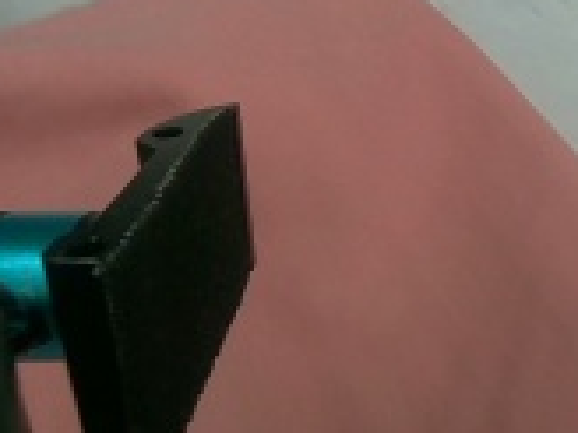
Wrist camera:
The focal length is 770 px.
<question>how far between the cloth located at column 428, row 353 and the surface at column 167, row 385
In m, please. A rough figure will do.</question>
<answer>0.09 m.</answer>
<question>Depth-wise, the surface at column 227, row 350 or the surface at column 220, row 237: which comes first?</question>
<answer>The surface at column 220, row 237.</answer>
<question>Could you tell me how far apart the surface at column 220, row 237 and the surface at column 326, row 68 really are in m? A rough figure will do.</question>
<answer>0.12 m.</answer>
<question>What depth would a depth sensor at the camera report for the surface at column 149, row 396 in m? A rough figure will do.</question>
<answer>0.08 m.</answer>
